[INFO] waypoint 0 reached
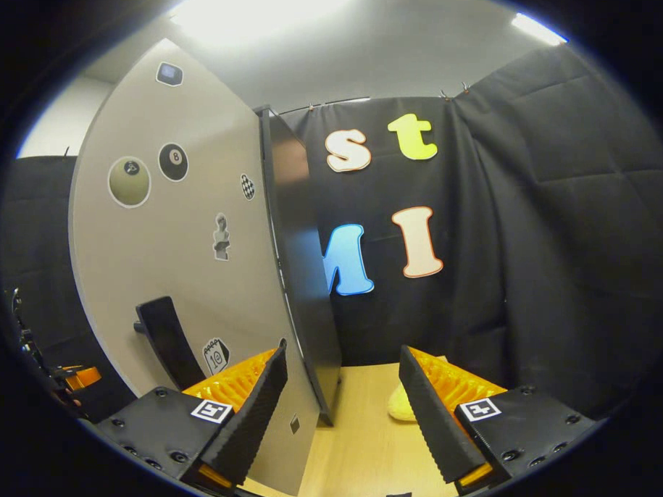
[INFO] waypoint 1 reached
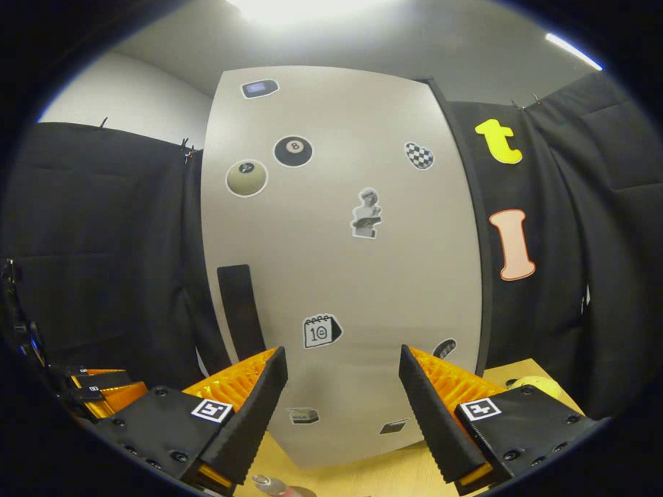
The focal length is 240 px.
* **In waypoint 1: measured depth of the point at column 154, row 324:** 73.7 centimetres
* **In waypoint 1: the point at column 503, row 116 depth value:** 71.6 centimetres
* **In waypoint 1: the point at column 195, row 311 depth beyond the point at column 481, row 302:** 52.2 centimetres
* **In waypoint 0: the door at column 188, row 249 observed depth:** 20.4 centimetres
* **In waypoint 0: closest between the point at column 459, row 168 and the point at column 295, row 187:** the point at column 295, row 187
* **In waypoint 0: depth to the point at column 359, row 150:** 88.4 centimetres
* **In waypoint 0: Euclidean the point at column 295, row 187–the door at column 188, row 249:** 36.4 centimetres
